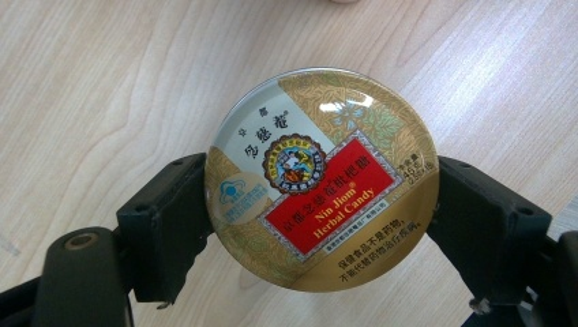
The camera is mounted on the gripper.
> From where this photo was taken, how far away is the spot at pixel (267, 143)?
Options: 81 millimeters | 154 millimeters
81 millimeters
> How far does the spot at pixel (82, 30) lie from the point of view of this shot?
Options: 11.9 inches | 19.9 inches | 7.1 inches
7.1 inches
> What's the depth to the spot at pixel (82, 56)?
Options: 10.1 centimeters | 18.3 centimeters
18.3 centimeters
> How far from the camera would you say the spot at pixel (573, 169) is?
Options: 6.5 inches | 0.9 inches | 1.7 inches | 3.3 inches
6.5 inches
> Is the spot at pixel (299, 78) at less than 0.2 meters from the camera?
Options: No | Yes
Yes
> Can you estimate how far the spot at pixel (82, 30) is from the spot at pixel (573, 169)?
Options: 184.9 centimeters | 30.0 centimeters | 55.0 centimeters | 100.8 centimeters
30.0 centimeters
